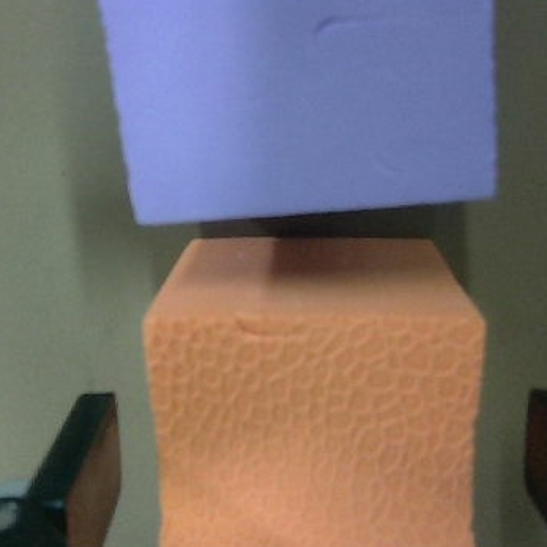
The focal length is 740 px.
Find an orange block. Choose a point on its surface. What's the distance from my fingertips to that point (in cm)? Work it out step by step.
Where the fingertips would meet: pixel (323, 413), depth ≈ 15.9 cm
Orange block: pixel (314, 363), depth ≈ 13.2 cm
Ahead = object depth − fingertip depth = 13.2 − 15.9 = -2.7 cm
Right of the fingertips ≈ -0.4 cm
Down from the fingertips ≈ -1.5 cm
Total distance = √(ahead² + right² + down²) = √((-2.7)² + (-0.4)² + (-1.5)²) = 3.1 cm
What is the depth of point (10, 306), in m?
0.19
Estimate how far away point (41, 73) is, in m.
0.18
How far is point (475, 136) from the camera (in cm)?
11.9
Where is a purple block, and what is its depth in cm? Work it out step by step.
Pixel: (297, 3)
Edges: (107, 41), (491, 25)
Span in the image = √((491 − 107)² + (41 − 25)²) = 384 px
Physical span ≈ 6.0 cm
Depth = focal length × physical span ÷ span in the image = 740 × 6.0 ÷ 384 = 11.6 cm
